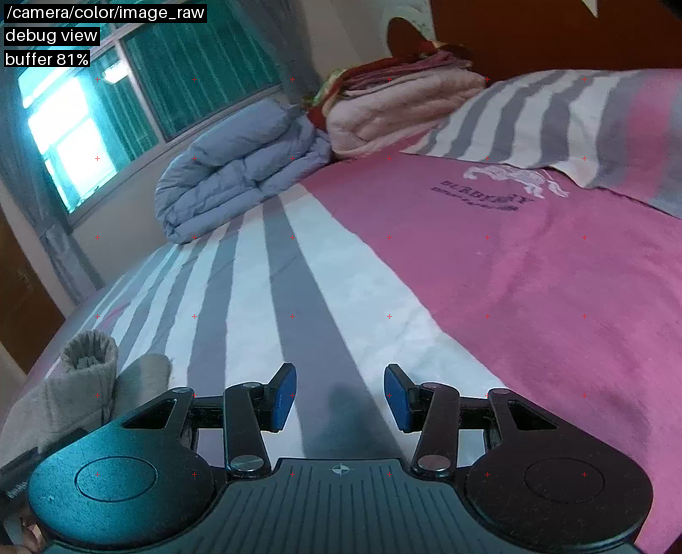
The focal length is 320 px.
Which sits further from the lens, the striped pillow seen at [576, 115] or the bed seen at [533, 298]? the striped pillow
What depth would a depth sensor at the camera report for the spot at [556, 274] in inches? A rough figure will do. ~9 in
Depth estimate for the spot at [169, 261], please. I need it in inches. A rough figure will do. ~33 in
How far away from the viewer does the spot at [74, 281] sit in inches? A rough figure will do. ~55 in
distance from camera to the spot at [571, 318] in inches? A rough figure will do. ~7 in
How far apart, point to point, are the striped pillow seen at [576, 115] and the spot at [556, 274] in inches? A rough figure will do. ~11 in
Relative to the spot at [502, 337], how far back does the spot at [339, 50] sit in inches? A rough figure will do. ~48 in
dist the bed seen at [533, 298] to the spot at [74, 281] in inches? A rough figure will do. ~84 in
